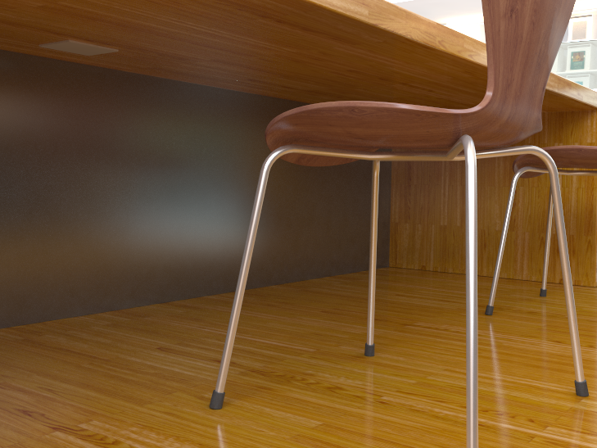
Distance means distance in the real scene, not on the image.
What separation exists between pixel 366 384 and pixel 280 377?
13 centimetres

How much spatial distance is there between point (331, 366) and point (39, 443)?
1.74 feet

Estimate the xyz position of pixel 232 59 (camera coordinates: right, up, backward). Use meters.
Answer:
(-0.13, 0.34, -1.48)

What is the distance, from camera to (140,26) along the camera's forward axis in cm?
117

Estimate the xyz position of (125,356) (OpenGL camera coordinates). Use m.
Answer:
(-0.30, -0.23, -1.25)

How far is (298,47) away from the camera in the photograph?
1343 mm

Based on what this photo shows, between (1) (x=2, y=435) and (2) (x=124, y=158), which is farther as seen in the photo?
(2) (x=124, y=158)

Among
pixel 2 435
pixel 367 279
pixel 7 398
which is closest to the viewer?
pixel 2 435

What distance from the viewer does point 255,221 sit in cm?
98

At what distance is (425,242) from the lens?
2653 millimetres

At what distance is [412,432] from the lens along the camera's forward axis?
913 millimetres

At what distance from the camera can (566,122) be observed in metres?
2.35

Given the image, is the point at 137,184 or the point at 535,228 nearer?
the point at 137,184

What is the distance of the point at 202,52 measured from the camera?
141 centimetres

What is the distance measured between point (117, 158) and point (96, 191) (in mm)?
97

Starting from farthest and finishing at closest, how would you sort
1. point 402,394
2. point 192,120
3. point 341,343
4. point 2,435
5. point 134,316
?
1. point 192,120
2. point 134,316
3. point 341,343
4. point 402,394
5. point 2,435

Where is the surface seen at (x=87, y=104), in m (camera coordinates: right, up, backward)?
(-0.47, 0.26, -1.58)

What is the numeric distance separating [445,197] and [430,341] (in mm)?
1221

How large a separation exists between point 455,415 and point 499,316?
81 cm

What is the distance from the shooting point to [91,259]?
5.30 feet

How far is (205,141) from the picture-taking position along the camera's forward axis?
1.89 meters

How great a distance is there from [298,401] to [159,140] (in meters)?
0.93

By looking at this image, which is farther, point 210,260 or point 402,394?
point 210,260
